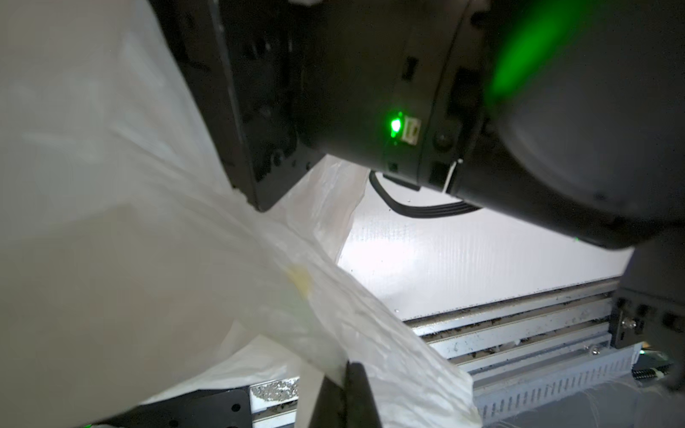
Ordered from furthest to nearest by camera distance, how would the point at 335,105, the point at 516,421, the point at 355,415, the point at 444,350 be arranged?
the point at 516,421
the point at 444,350
the point at 335,105
the point at 355,415

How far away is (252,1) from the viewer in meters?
0.074

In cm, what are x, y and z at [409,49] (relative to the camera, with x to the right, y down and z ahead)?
(1.9, -4.3, 8.0)

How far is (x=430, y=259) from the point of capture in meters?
0.245

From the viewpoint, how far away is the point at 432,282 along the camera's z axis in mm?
249

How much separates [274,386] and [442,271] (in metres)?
0.165

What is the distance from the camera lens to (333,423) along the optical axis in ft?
0.222

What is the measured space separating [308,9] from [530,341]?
0.360 meters

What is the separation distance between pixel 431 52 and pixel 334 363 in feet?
0.296

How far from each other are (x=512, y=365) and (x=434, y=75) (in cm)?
32.2

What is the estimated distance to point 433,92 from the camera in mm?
79

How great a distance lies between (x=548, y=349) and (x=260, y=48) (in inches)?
15.21

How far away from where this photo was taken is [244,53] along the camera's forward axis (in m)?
0.078

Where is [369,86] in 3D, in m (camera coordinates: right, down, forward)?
(0.008, -0.036, 0.086)

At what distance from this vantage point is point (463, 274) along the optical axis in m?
0.258

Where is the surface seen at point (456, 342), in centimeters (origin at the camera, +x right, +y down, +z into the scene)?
(10.8, 11.5, 26.7)

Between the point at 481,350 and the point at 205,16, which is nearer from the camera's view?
the point at 205,16

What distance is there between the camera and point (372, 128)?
0.295 feet

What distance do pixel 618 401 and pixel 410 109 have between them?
509 millimetres

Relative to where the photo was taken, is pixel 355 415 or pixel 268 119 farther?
pixel 268 119

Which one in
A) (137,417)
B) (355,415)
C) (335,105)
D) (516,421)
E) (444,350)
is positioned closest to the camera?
(355,415)

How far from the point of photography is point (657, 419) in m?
0.396

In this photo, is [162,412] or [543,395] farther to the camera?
[543,395]
